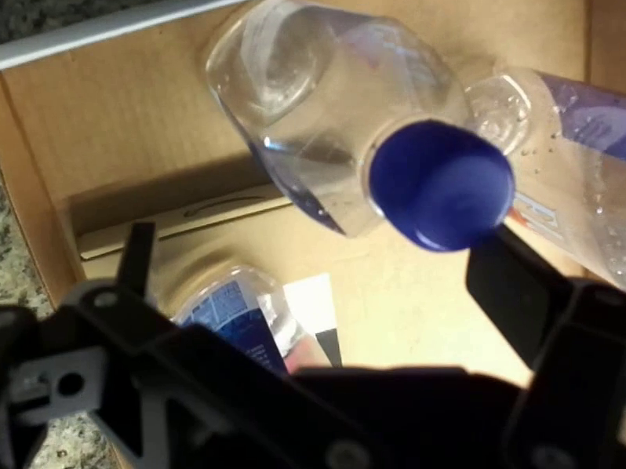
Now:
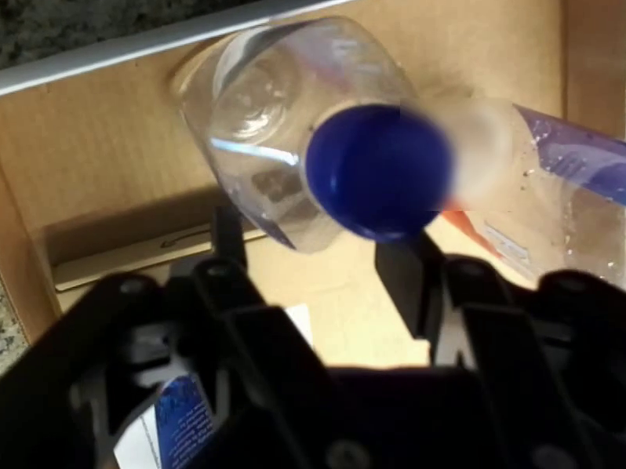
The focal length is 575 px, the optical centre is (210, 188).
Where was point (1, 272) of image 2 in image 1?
[29, 240]
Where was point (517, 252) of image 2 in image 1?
[544, 214]
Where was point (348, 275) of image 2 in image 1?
[370, 245]
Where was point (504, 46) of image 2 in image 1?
[527, 14]
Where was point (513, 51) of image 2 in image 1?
[536, 19]
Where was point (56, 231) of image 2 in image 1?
[80, 201]
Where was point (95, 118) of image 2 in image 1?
[119, 86]
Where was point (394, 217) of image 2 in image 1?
moved
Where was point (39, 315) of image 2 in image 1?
[64, 283]
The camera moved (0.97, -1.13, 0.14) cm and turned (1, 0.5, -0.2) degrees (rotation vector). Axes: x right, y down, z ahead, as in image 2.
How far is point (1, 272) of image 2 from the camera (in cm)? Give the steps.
In image 1: (29, 240)
Lens distortion: small
Corrected for the turn = (29, 240) rotated by (-1, -0.5, 0.2) degrees = (23, 250)
Shift in x = 23 - 1 = 22 px
Pixels from centre = 23 - 210 = -187 px
Depth = (focal length · move right - pixels from centre · move ahead) / shift = (575 · 0.97 - (-187) · 0.14) / 22 = (557.75 - (-26.18)) / 22 = 583.93 / 22 = 26.5 cm
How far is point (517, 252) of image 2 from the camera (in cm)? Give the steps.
In image 1: (544, 214)
Lens distortion: small
Corrected for the turn = (544, 214) rotated by (-1, -0.5, 0.2) degrees = (538, 225)
Shift in y = 225 - 252 = -27 px
Pixels from centre = 225 - 188 = 37 px
Depth = (focal length · move down - pixels from centre · move ahead) / shift = (575 · (-1.13) - 37 · 0.14) / (-27) = (-649.75 - 5.18) / (-27) = -654.93 / (-27) = 24.3 cm
